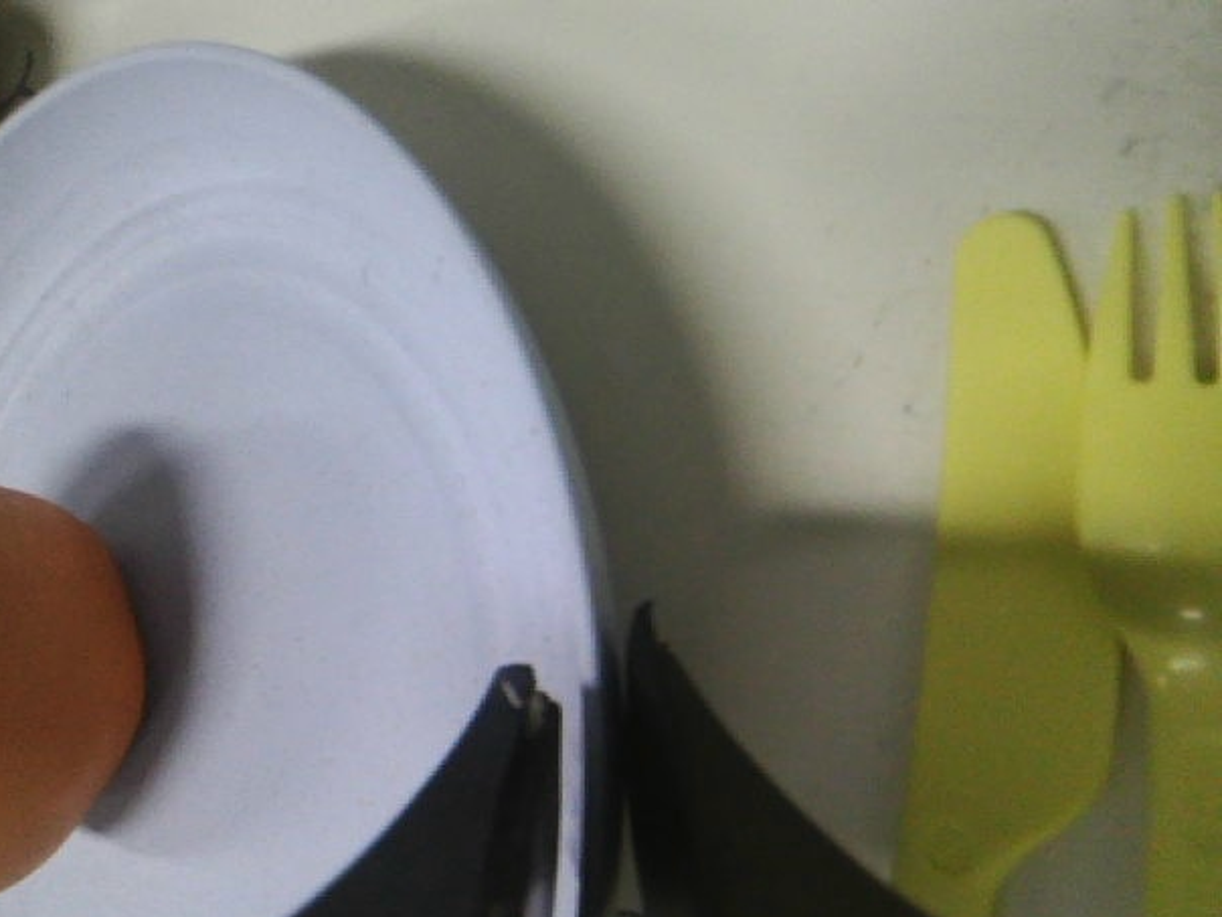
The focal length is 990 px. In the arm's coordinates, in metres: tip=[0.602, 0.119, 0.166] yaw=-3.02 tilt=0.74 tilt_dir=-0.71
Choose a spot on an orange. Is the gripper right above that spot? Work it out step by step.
Orange: at (33, 632)
Going straight down, the gripper lands at: (593, 736)
Error right in the image ≈ -0.100 m
Error up in the image ≈ 0.014 m
Image right, in the arm's axes = (cos(yaw), sin(yaw)) = (cos(-3.02), sin(-3.02)) = (-0.993, -0.121)
Image up, in the arm's axes = (-sin(yaw), cos(yaw)) = (0.121, -0.993)
Move = error right × image right + error up × image up = -0.100 × (-0.993, -0.121) + 0.014 × (0.121, -0.993) = (0.101, -0.002) m
Goal = tip + move = (0.602, 0.119) + (0.101, -0.002) = (0.703, 0.117) m
Length of the move = √(0.101² + (-0.002)²) = 0.101 m
Lined up (within 0.02 m)? 0.101 ≥ 0.02, so no
